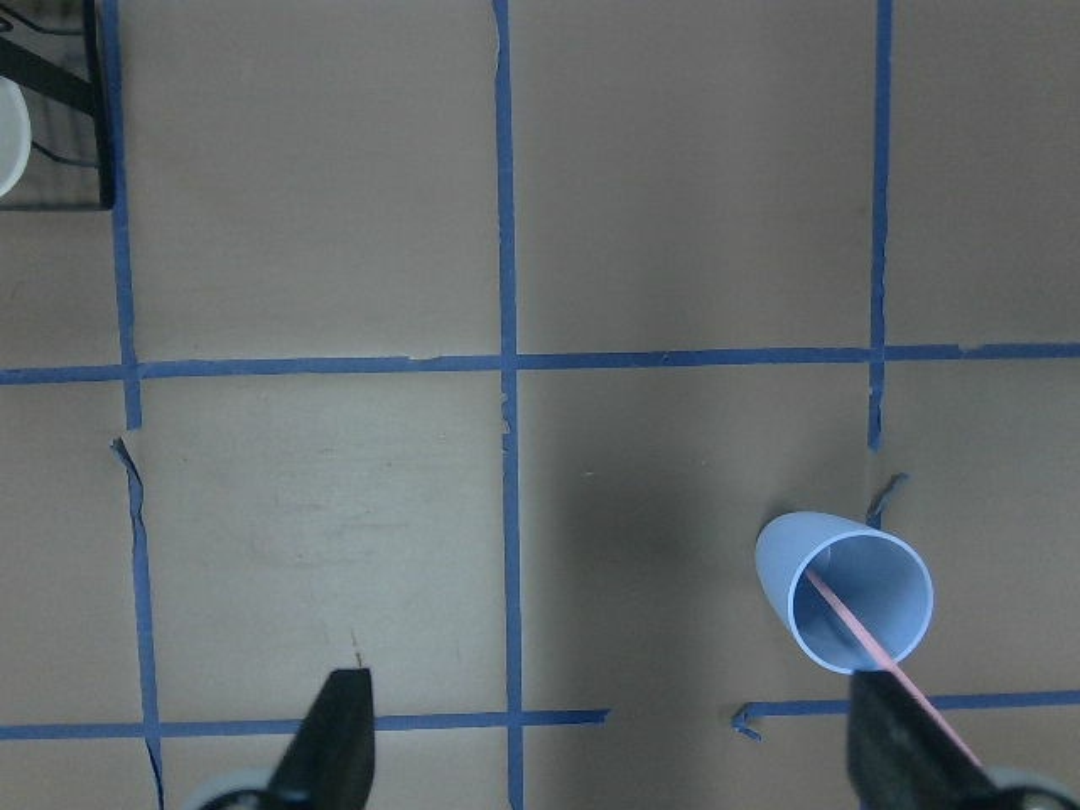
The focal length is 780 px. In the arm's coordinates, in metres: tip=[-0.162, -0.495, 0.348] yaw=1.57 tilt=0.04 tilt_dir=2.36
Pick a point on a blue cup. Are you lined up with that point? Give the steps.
Blue cup: at (874, 572)
Going straight down, the gripper lands at: (548, 454)
Offset right in the image ≈ 0.194 m
Offset up in the image ≈ -0.068 m
Image right, in the arm's axes = (cos(yaw), sin(yaw)) = (cos(1.57), sin(1.57)) = (0.001, 1.000)
Image up, in the arm's axes = (-sin(yaw), cos(yaw)) = (-1.000, 0.001)
Move = offset right · image right + offset up · image up = 0.194 · (0.001, 1.000) + (-0.068) · (-1.000, 0.001) = (0.068, 0.194) m
Target = tip + move = (-0.162, -0.495) + (0.068, 0.194) = (-0.094, -0.301) m
Length of the move = √(0.068² + 0.194²) = 0.206 m
Lined up (within 0.02 m)? 0.206 ≥ 0.02, so no
